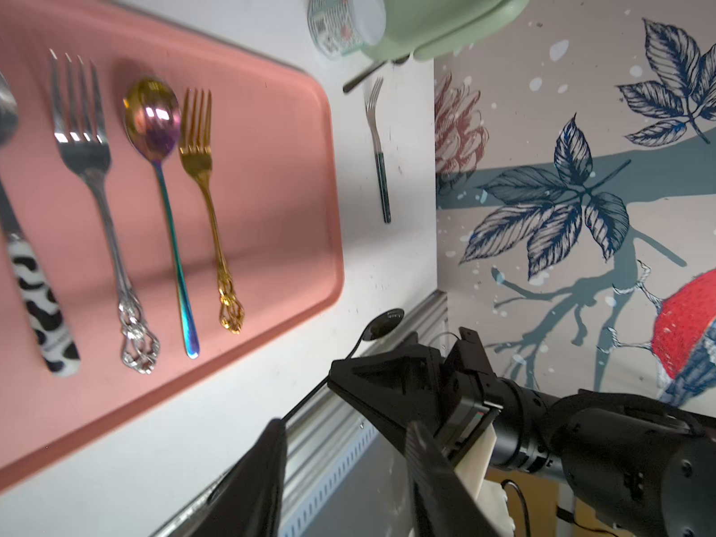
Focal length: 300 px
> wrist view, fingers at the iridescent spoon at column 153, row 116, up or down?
up
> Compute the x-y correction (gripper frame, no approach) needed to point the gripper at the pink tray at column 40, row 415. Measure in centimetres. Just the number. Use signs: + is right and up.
-19.8, -8.1
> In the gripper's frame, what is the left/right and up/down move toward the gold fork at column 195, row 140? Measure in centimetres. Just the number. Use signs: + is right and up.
-13.2, 5.8
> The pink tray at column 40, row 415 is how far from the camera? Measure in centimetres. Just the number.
19.3
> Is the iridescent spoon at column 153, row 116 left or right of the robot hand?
left
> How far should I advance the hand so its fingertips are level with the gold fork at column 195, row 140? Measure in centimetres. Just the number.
21.1
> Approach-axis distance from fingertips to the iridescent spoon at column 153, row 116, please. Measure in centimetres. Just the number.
17.4
